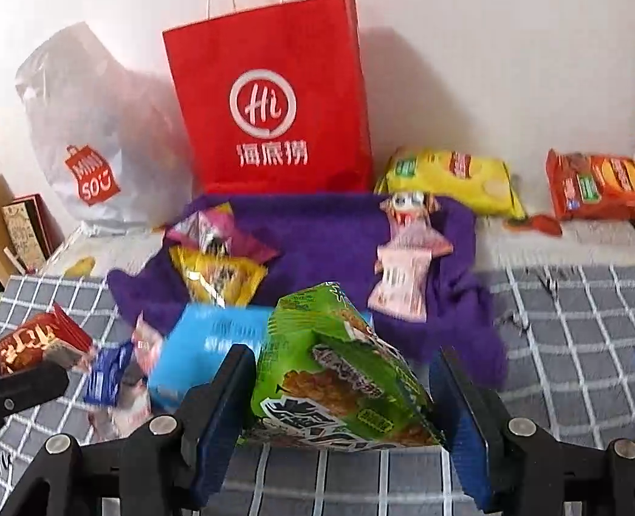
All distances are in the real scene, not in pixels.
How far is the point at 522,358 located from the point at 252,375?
0.251m

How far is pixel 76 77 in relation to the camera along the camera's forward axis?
0.363 meters

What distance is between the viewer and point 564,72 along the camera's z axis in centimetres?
40.5

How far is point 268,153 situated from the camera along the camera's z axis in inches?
17.73

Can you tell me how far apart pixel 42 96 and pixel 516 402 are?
608 millimetres

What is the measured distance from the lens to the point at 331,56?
35.5cm

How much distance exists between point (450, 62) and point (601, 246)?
0.316m

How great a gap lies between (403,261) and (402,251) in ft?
0.045

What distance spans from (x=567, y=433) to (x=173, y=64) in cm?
54.7

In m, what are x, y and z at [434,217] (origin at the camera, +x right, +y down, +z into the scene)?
(0.130, -0.045, 0.401)

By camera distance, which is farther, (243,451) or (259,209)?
(259,209)

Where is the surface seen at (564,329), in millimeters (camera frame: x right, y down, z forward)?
(222, 65, 281)

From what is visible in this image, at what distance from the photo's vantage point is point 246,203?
483 mm

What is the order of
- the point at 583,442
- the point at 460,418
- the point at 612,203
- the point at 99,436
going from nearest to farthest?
the point at 460,418 < the point at 583,442 < the point at 99,436 < the point at 612,203

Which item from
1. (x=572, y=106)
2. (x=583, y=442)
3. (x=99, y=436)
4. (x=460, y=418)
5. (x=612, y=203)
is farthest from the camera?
(x=572, y=106)

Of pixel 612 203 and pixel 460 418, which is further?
pixel 612 203

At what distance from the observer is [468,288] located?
0.965 ft

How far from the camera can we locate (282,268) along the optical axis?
0.407m

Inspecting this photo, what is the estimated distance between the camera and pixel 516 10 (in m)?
0.372

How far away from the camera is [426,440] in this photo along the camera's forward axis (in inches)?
3.85

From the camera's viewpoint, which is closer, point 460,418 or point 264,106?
point 460,418

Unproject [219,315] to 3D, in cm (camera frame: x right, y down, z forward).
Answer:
(-7.6, 4.4, 28.1)

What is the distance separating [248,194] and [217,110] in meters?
0.118
